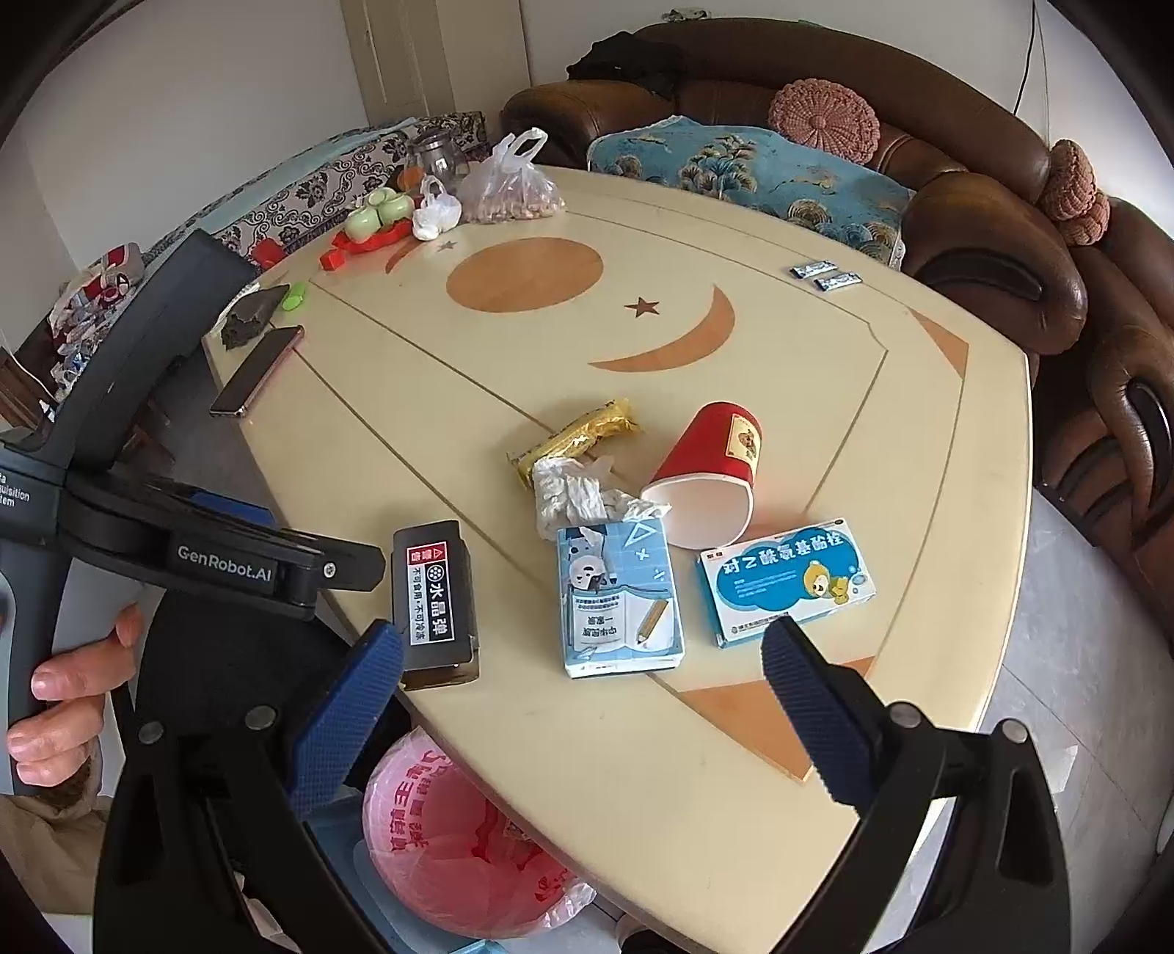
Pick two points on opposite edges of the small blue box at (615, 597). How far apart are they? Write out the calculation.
Actual size: about 6.2 cm
Edge pixels: (561, 602), (675, 592)
Size in pixels = sqrt((675 - 561)^2 + (602 - 592)^2) = 114 px
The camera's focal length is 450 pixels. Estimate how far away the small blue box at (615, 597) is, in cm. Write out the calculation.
Distance from the camera = focal length * actual size / size in pixels = 450 * 6.2 / 114 = 24.5 cm
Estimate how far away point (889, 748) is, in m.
0.06
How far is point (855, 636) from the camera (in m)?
0.25
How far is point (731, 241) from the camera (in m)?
0.53
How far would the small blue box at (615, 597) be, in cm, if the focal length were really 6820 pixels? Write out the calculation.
Distance from the camera = focal length * actual size / size in pixels = 6820 * 6.2 / 114 = 370.9 cm
